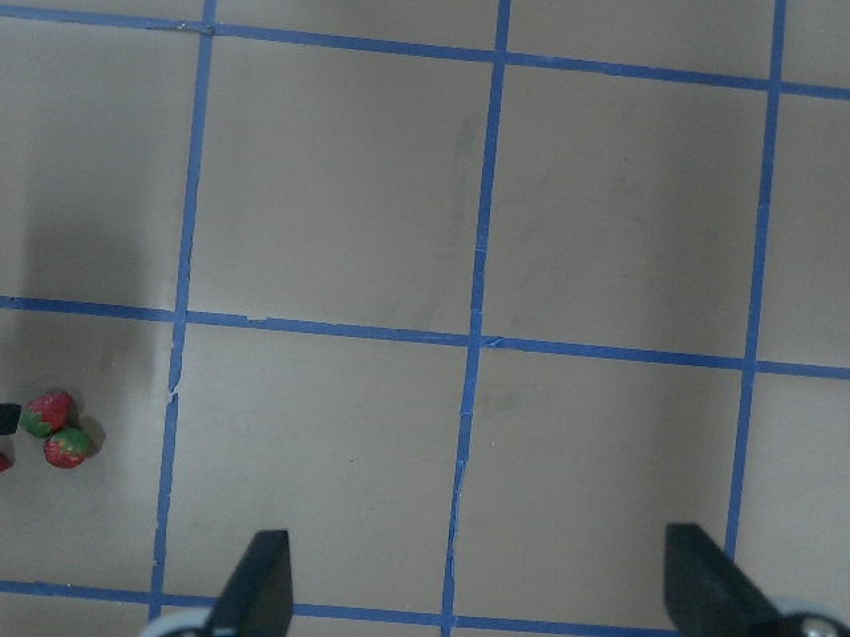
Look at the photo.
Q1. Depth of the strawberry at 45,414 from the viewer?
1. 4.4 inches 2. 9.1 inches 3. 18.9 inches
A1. 3

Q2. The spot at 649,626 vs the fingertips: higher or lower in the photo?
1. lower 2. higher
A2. 1

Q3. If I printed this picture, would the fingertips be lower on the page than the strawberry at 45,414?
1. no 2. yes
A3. 2

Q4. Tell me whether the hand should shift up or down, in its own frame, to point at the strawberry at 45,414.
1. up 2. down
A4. 2

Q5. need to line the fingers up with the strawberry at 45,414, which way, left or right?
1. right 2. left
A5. 2

